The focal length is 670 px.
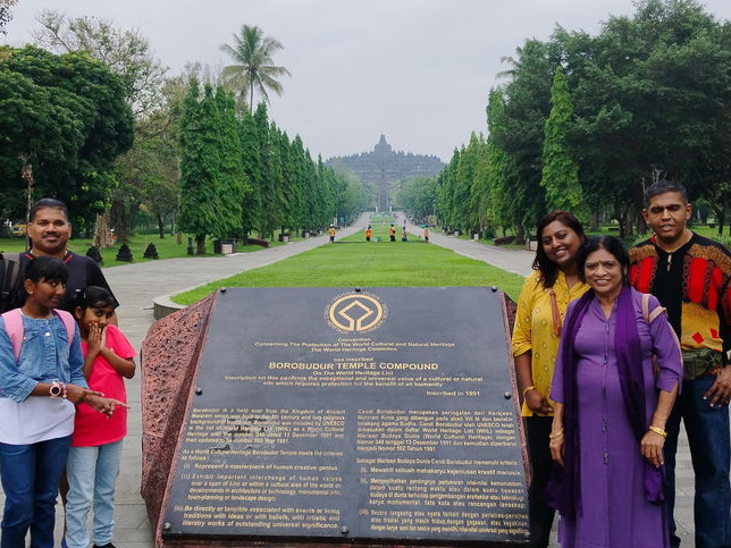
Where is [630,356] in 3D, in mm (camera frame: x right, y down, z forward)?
(979, 306, 2506)

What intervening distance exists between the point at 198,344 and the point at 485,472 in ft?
5.69

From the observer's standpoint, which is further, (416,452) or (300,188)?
(300,188)

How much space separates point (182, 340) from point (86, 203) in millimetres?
22547

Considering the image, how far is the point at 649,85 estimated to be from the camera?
26.9 meters

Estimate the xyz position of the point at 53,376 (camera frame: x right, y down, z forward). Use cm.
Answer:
(-127, 42, 270)

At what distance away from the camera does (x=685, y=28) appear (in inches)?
1146

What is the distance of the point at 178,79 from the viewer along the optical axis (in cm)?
3710

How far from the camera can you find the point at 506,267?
62.5 feet

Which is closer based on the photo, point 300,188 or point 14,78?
point 14,78

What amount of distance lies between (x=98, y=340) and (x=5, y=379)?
0.45 m

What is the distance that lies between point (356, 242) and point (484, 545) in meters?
35.7

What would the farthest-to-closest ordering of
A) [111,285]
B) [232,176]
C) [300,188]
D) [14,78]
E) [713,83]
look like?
1. [300,188]
2. [232,176]
3. [713,83]
4. [14,78]
5. [111,285]

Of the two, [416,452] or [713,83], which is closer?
[416,452]

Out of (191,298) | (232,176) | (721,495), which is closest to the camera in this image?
(721,495)

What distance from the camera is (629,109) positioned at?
28.3 meters

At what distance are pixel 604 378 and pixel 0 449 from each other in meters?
2.40

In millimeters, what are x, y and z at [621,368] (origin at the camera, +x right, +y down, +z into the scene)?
(950, 350, 2519)

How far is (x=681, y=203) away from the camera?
115 inches

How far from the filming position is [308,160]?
59751 mm

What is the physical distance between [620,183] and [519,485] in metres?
31.9

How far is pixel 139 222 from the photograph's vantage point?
70756mm

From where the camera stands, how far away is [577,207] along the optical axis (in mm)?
30508
